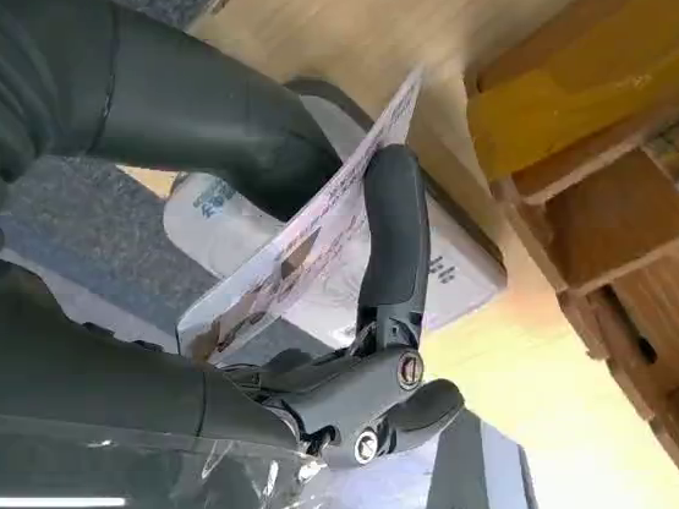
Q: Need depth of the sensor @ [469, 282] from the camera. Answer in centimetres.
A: 20.6 centimetres.
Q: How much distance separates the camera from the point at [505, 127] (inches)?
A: 5.6 inches.
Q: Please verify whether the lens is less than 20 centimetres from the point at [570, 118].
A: Yes.
